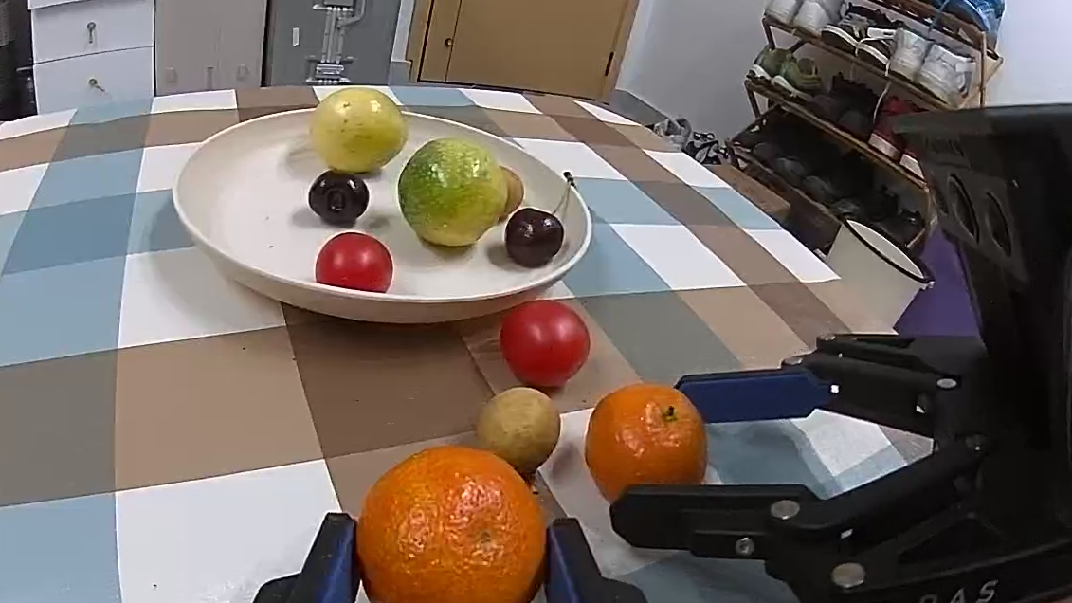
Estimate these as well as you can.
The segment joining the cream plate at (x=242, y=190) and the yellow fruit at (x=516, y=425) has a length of twenty centimetres.
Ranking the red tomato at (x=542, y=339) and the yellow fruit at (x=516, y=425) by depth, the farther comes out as the red tomato.
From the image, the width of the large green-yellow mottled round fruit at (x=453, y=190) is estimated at five centimetres.
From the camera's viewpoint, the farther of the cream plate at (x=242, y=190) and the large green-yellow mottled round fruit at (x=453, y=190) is the cream plate.
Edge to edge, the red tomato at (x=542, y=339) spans three centimetres.
